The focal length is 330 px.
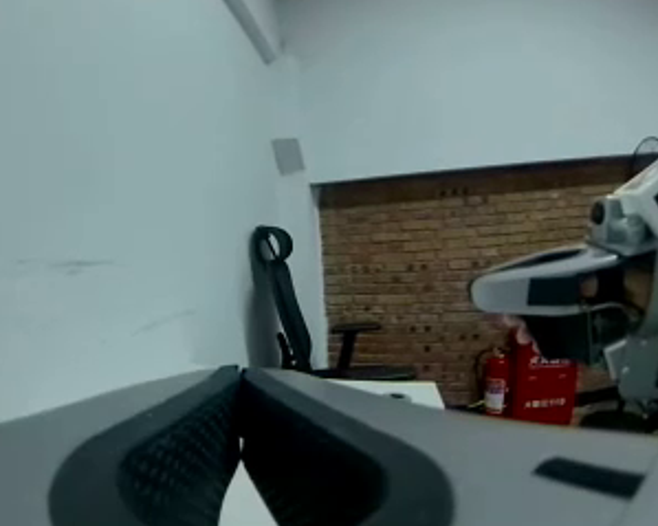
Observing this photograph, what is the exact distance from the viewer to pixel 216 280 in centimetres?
102.4

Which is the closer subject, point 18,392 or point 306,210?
point 18,392

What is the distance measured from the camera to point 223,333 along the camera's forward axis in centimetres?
107.3

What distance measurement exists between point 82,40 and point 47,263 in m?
0.432

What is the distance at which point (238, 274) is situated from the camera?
121.3cm

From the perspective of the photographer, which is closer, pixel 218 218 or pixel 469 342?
pixel 218 218

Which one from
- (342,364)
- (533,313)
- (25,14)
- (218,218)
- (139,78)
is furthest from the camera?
(342,364)

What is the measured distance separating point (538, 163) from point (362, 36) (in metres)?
1.310

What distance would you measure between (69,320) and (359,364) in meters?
1.864

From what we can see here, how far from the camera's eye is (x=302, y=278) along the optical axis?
6.320 ft

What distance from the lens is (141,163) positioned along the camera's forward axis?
0.637 m

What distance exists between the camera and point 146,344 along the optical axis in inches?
26.09

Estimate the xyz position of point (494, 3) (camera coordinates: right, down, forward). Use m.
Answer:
(1.147, -1.551, 1.709)

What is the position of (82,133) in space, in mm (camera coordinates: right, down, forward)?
(-434, -226, 455)

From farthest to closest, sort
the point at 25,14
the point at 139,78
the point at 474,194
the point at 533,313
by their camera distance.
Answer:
1. the point at 474,194
2. the point at 139,78
3. the point at 25,14
4. the point at 533,313

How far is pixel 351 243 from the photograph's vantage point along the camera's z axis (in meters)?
2.089

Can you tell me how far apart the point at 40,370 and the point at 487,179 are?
2222 mm

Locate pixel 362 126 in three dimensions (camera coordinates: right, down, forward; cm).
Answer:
(21.4, -77.7, 184.9)

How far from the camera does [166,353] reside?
739 mm

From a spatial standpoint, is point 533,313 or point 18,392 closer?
point 533,313

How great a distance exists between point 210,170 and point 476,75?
5.509 ft

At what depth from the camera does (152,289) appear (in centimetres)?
68.9

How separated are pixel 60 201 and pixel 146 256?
0.850 feet
